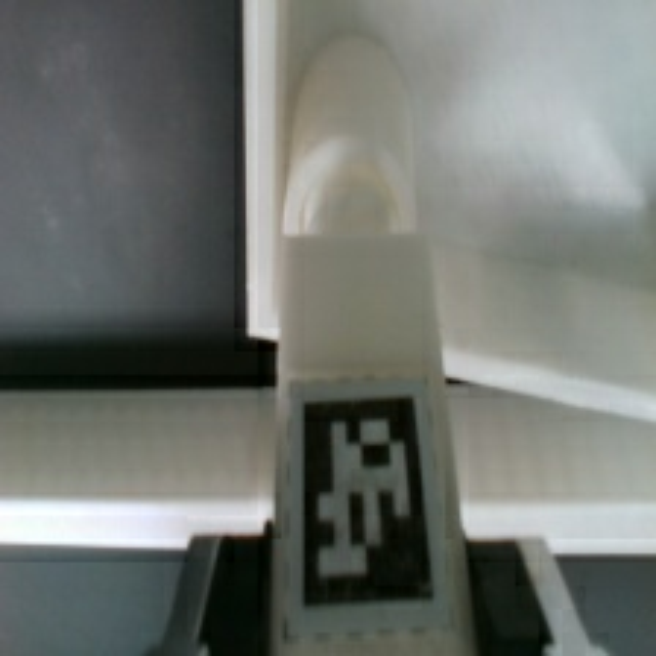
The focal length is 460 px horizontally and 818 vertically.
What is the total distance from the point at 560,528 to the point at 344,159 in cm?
11.8

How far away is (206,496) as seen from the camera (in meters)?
0.169

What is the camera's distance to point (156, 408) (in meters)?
0.184

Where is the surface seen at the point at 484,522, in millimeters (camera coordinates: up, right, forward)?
(-40, 53, 163)

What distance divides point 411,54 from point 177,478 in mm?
118

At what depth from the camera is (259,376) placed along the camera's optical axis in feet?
0.605

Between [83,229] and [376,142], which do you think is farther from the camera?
[83,229]

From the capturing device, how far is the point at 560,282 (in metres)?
0.151

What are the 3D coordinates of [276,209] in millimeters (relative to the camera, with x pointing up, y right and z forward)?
(16, -14, 118)

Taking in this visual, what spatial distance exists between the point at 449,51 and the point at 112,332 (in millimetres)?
134

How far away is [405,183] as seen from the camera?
108 millimetres

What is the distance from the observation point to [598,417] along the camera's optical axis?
167 mm

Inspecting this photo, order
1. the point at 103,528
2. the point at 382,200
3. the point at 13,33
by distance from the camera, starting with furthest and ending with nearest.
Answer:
1. the point at 103,528
2. the point at 13,33
3. the point at 382,200

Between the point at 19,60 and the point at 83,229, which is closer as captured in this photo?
the point at 19,60

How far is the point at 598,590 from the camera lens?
0.243 m

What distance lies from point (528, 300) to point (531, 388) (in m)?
0.017

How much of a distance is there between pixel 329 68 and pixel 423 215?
0.042m

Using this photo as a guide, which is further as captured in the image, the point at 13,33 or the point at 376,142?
the point at 13,33

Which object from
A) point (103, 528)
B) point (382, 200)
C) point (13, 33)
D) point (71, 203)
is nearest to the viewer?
point (382, 200)

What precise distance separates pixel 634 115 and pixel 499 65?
3.9cm

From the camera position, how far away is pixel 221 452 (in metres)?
0.175

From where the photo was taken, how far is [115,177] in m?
0.147

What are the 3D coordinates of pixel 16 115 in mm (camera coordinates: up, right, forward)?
(35, -95, 139)
